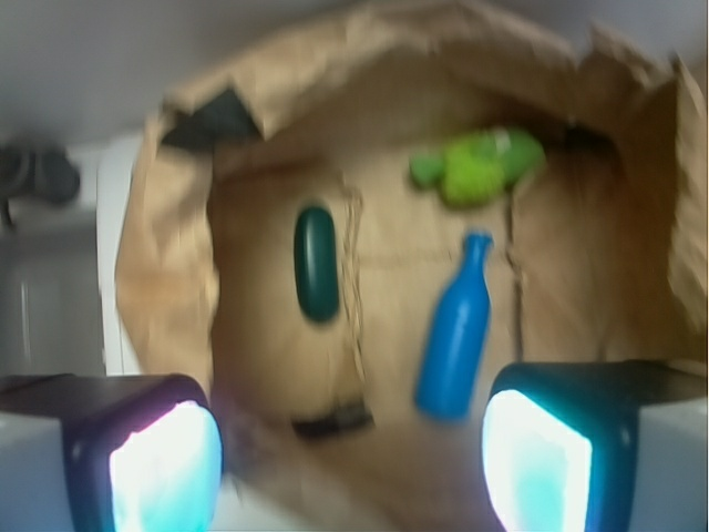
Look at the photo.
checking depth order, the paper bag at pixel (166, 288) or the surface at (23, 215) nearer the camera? paper bag at pixel (166, 288)
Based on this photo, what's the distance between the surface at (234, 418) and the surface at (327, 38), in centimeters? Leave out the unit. 21.6
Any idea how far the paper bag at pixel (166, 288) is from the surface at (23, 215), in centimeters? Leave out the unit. 21.8
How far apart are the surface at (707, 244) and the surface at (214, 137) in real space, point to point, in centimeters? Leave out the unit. 19.4
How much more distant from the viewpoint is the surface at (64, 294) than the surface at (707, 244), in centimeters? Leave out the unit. 13.2
